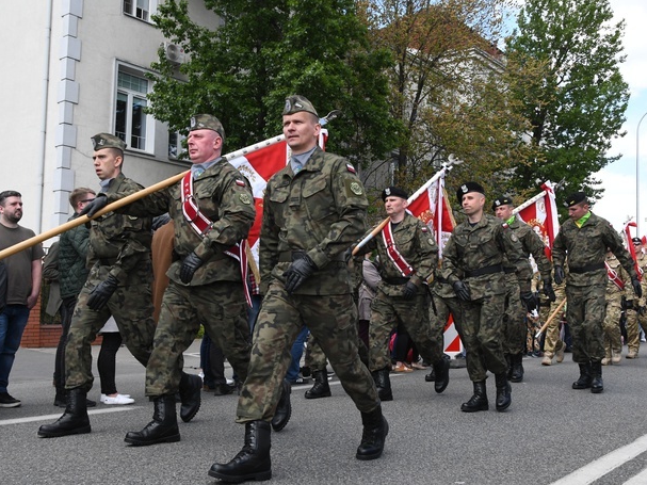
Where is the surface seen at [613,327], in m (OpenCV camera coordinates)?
(4.47, 1.31, 11.14)

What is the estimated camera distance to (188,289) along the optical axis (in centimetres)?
469

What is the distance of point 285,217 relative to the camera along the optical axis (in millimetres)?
4220

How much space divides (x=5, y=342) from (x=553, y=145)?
93.0ft

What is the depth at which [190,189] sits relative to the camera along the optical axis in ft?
15.7

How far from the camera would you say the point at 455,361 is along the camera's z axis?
10.9 metres

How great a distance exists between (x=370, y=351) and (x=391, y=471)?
294 centimetres

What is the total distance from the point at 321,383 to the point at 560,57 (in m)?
27.9

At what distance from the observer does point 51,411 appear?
6.13 meters

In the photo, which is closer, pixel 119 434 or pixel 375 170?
pixel 119 434

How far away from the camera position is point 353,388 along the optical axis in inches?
166

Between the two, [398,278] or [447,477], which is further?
[398,278]

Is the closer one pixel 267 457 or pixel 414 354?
pixel 267 457

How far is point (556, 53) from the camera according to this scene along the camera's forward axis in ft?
103

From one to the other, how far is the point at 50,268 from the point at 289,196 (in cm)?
411

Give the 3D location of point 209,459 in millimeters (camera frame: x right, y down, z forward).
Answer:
(-662, 1262, 4239)

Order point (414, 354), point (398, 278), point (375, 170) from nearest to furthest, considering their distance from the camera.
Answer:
point (398, 278)
point (414, 354)
point (375, 170)

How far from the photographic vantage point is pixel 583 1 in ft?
103

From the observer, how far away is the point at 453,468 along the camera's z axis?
409cm

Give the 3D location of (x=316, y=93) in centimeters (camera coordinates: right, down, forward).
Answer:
(-16, -330, 1616)

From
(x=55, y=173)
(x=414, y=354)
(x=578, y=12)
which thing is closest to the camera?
(x=414, y=354)

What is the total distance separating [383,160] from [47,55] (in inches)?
351

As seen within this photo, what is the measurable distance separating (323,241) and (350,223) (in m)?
0.18
